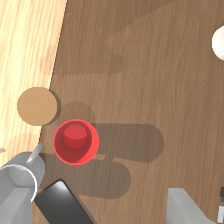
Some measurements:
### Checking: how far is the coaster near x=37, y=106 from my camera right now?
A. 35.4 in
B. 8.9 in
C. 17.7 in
C

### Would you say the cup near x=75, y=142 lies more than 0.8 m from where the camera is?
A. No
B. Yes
A

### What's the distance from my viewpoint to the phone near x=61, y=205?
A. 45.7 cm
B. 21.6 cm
A

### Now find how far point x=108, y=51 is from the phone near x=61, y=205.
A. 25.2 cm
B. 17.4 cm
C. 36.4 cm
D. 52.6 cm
C

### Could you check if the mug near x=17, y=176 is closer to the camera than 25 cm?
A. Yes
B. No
B

